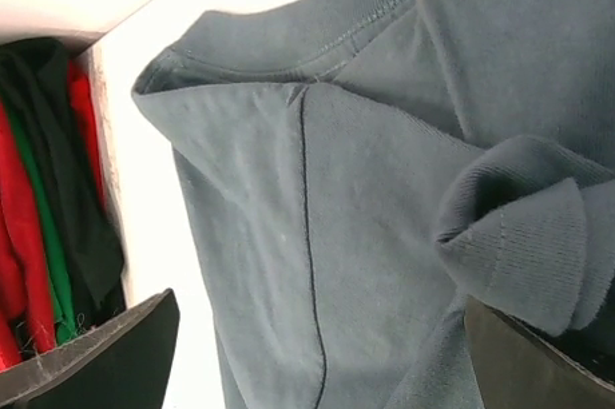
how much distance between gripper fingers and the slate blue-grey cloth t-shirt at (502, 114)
7.2 cm
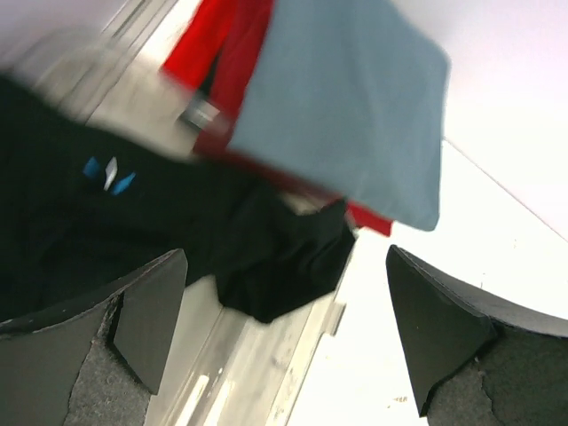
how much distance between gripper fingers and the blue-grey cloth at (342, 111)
21.7 cm
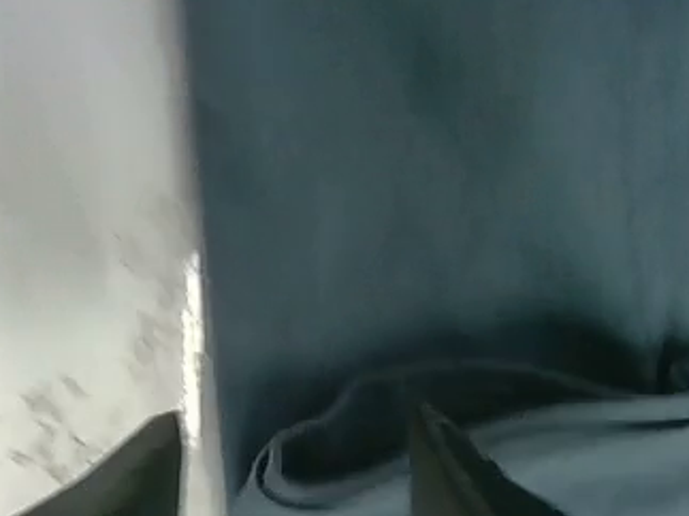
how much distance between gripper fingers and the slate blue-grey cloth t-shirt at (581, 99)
9.7 cm
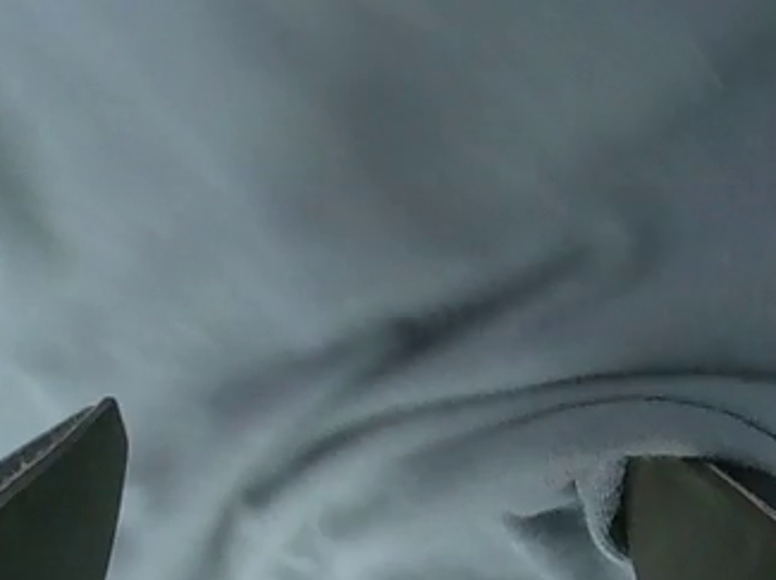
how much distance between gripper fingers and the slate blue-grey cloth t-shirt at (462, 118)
5.1 cm
